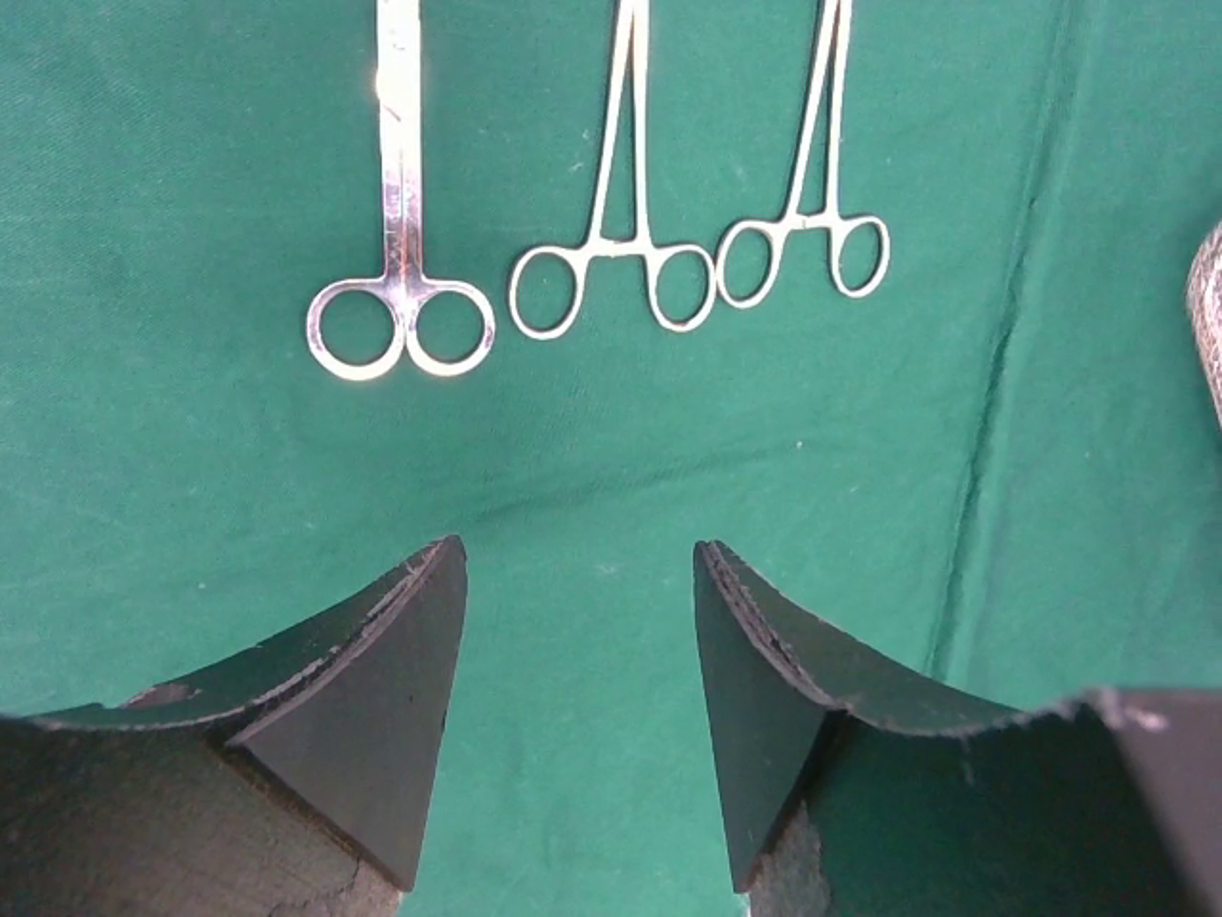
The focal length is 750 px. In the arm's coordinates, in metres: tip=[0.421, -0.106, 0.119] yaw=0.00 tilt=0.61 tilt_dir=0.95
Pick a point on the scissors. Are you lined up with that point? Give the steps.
Scissors: pixel (405, 287)
Where the gripper would land if it went straight down: (475, 404)
Error right in the picture ≈ -0.018 m
Error up in the picture ≈ 0.038 m
Picture right, in the arm's axes = (cos(yaw), sin(yaw)) = (cos(0.00), sin(0.00)) = (1.000, 0.000)
Picture up, in the arm's axes = (-sin(yaw), cos(yaw)) = (0.000, 1.000)
Move = error right × picture right + error up × picture up = -0.018 × (1.000, 0.000) + 0.038 × (0.000, 1.000) = (-0.018, 0.038) m
Target = tip + move = (0.421, -0.106) + (-0.018, 0.038) = (0.403, -0.068) m
Length of the move = √((-0.018)² + 0.038²) = 0.042 m
Lined up (within 0.02 m)? 0.042 ≥ 0.02, so no
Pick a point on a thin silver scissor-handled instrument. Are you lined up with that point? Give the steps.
Thin silver scissor-handled instrument: pixel (825, 37)
Where the gripper would land if it went straight down: (475, 404)
Error right in the picture ≈ 0.115 m
Error up in the picture ≈ 0.107 m
Picture right, in the arm's axes = (cos(yaw), sin(yaw)) = (cos(0.00), sin(0.00)) = (1.000, 0.000)
Picture up, in the arm's axes = (-sin(yaw), cos(yaw)) = (0.000, 1.000)
Move = error right × picture right + error up × picture up = 0.115 × (1.000, 0.000) + 0.107 × (0.000, 1.000) = (0.115, 0.107) m
Target = tip + move = (0.421, -0.106) + (0.115, 0.107) = (0.536, 0.001) m
Length of the move = √(0.115² + 0.107²) = 0.157 m
Lined up (within 0.02 m)? 0.157 ≥ 0.02, so no
